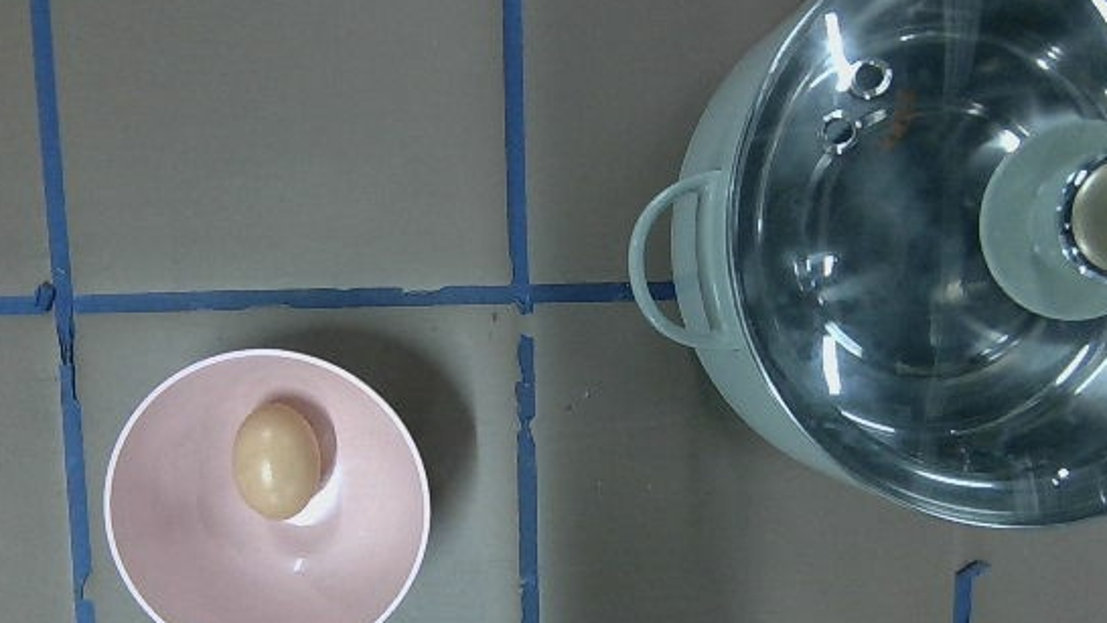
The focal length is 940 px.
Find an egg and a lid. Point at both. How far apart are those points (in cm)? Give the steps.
Egg: at (274, 461), depth ≈ 46.0 cm
Lid: at (903, 303), depth ≈ 45.6 cm
Offset in the image plane ≈ 31.5 cm
Depth offset = 46.0 − 45.6 = 0.4 cm
Straight-line distance = √(offset in the image plane² + depth offset²) = √(31.5² + 0.4²) = 31.5 cm
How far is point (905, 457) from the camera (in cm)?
38.3
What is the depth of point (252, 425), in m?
0.464
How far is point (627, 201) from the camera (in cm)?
48.9
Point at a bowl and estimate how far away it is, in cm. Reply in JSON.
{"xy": [294, 595], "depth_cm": 47.4}
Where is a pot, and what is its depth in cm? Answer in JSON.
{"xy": [698, 222], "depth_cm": 37.6}
